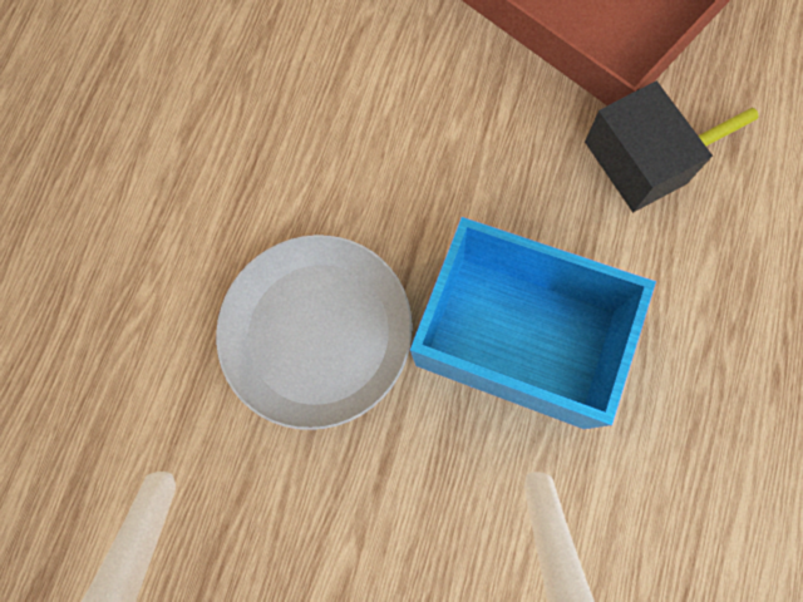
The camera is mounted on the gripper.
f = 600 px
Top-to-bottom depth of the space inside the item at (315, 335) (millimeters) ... 17 mm
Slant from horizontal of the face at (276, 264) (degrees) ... 42°
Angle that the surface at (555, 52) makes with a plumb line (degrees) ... 0°
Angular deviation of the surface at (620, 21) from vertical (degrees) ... 90°
